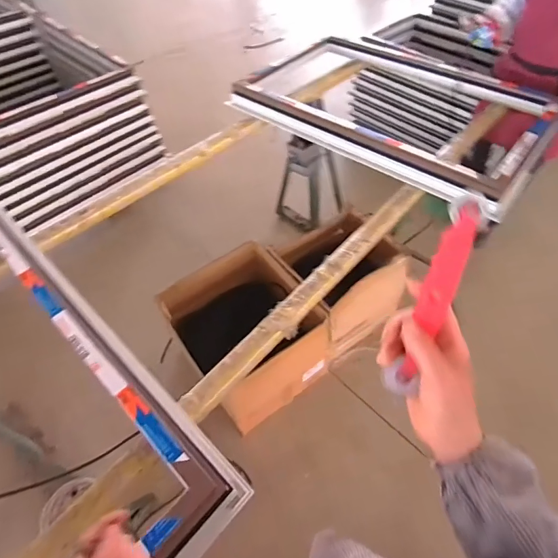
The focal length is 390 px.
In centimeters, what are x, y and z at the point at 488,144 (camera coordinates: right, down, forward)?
(89.9, -57.8, 154.3)

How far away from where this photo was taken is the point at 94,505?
663 millimetres

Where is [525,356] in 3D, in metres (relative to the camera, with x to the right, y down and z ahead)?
(0.931, 0.285, 1.408)

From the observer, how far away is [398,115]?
234.4cm

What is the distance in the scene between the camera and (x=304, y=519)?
1217mm

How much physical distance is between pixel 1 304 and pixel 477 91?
2.374 m

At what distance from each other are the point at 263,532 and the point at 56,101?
2.079m

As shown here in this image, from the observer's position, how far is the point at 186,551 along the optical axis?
1.961 feet

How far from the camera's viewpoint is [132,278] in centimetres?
260.1

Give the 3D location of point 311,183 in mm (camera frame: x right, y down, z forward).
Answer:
(169, -489, 1905)

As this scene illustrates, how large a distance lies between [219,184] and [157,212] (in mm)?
486

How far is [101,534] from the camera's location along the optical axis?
39.5 centimetres

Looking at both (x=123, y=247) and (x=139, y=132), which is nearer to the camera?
(x=139, y=132)

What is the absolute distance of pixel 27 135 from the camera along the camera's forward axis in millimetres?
1912

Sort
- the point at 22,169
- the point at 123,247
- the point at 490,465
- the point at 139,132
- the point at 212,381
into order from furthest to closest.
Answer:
the point at 123,247, the point at 139,132, the point at 22,169, the point at 212,381, the point at 490,465

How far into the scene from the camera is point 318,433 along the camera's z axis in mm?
1589

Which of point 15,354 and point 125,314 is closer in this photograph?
point 15,354

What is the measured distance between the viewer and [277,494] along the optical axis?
1346 millimetres

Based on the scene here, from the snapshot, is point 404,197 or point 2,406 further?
point 2,406

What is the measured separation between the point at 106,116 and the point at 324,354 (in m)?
1.668

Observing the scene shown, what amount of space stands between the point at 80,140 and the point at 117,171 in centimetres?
24.6

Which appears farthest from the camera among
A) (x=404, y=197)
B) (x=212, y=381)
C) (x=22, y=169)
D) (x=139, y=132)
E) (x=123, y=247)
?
(x=123, y=247)

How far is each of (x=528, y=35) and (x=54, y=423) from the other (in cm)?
266.0
